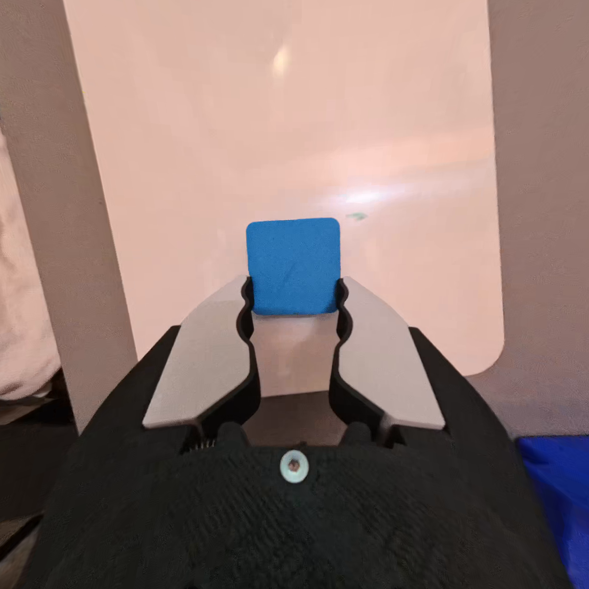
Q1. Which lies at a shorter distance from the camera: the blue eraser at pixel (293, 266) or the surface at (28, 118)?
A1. The blue eraser at pixel (293, 266)

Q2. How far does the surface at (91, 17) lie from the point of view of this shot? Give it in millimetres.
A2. About 144 millimetres

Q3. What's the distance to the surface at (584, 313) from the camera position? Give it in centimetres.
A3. About 14.6 centimetres

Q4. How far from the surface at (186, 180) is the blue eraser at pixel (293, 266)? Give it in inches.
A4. About 3.4 inches

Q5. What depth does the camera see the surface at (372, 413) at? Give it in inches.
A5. About 2.6 inches

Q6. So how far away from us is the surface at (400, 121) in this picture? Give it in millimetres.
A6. About 140 millimetres

